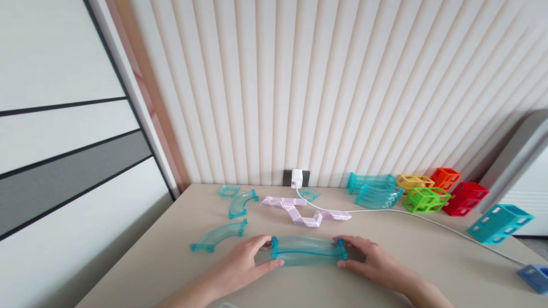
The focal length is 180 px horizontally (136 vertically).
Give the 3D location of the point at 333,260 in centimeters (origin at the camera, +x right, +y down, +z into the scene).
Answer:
(12.3, 28.8, 37.0)

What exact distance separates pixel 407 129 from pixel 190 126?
1.991 feet

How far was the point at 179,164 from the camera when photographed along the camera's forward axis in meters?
0.64

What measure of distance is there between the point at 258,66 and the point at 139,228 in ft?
1.92

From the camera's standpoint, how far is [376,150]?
0.52 m

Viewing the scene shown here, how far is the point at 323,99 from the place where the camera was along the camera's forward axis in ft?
1.42

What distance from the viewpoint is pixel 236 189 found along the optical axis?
2.016ft

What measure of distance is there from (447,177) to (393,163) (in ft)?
0.58

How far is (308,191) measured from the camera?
597mm

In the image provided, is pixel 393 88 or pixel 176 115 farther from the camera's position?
pixel 176 115

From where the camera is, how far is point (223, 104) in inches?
18.57

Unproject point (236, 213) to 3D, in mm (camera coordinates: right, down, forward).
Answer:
(-96, 209, 512)

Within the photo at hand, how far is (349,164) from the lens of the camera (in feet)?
1.86

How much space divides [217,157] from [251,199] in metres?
0.20

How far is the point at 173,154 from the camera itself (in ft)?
2.00

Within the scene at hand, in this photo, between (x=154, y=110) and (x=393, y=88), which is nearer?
(x=393, y=88)

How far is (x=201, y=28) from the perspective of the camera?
1.182 ft

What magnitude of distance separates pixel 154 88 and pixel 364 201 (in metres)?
0.70

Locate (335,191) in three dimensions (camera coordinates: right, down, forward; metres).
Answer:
(0.227, 0.183, 0.641)

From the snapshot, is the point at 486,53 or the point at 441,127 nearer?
the point at 486,53

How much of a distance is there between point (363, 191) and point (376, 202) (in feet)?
0.22
